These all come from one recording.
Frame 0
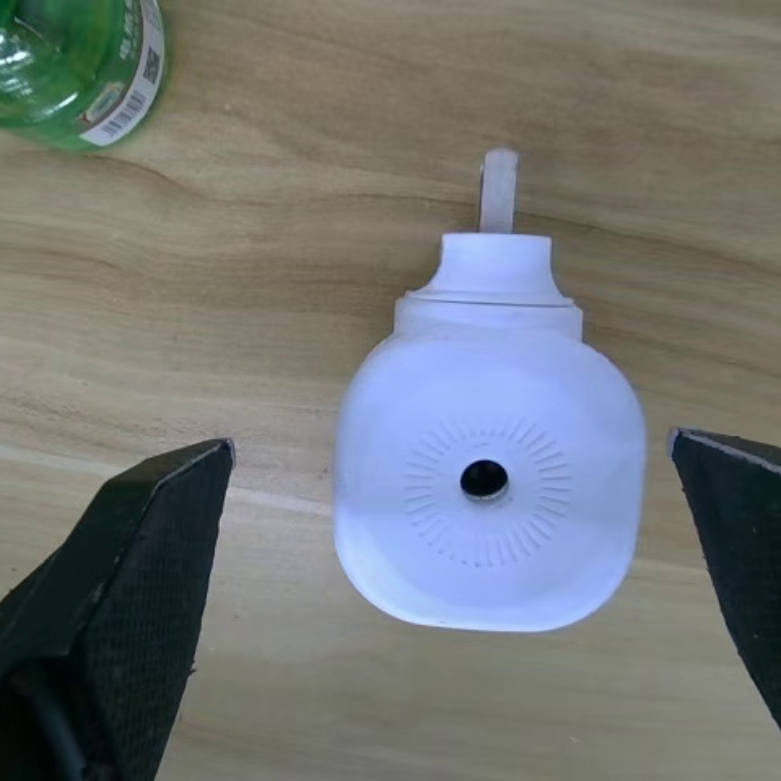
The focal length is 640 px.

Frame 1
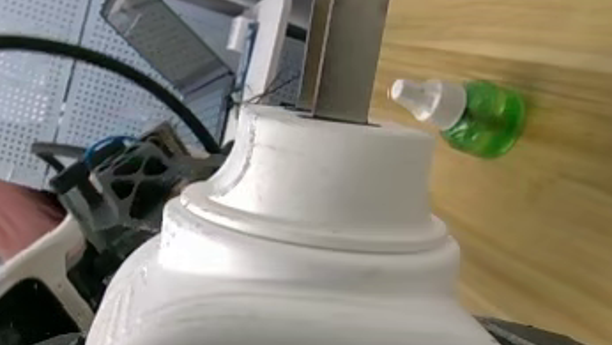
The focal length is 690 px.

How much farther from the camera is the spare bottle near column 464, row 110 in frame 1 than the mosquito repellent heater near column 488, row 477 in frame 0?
32.4cm
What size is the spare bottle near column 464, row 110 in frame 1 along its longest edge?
8.4cm
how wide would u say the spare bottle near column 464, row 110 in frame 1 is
3.7cm
